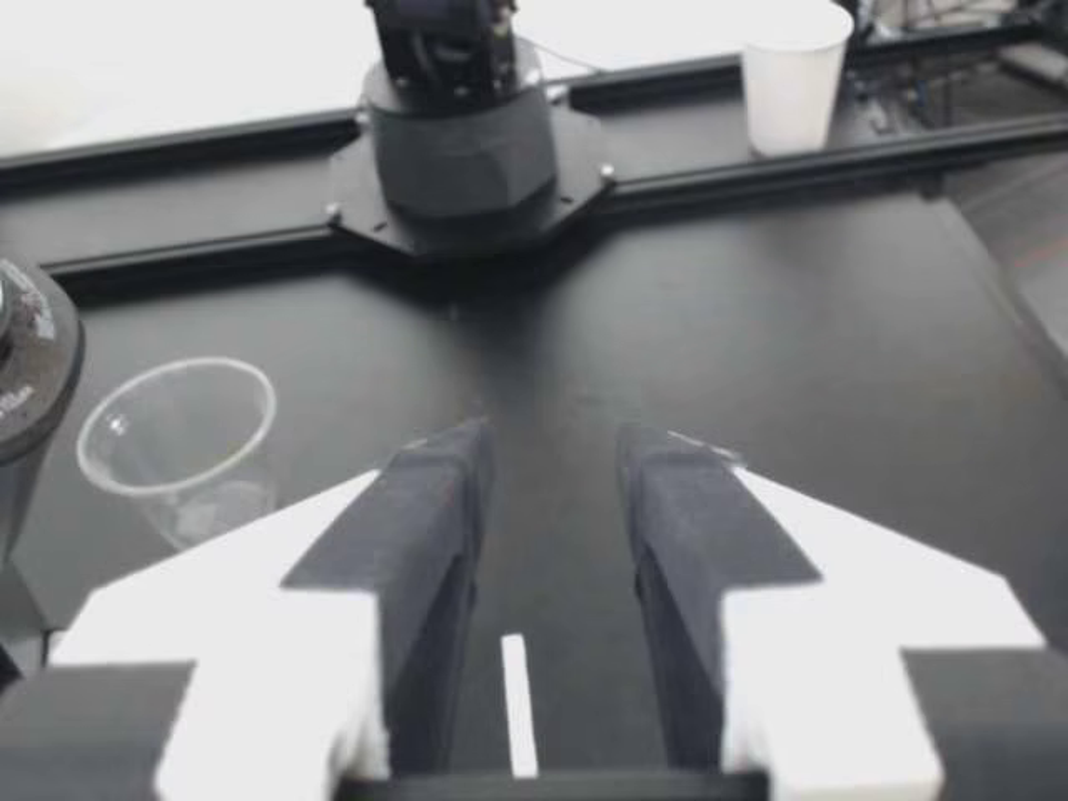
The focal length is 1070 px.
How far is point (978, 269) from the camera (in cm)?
64.1
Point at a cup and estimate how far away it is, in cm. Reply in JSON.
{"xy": [172, 443], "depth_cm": 55.2}
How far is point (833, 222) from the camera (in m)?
0.687
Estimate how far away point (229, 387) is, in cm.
54.4
